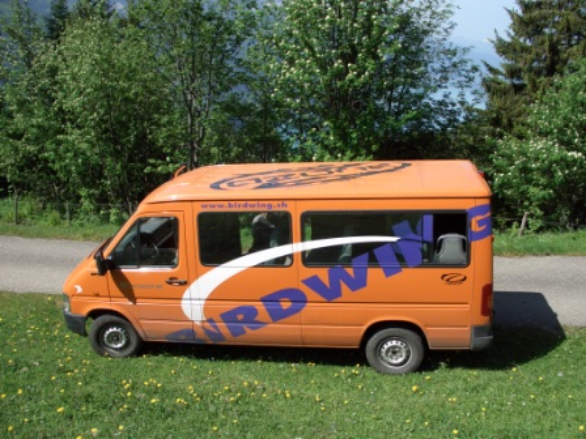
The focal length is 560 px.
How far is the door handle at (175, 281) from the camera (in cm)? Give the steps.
Edge pixels: (165, 281), (187, 281)
Physical span ≈ 26.0 cm
Span in pixels = 187 − 165 = 22 px
Depth = focal length × physical span / span in pixels = 560 × 26.0 / 22 = 661.8 cm
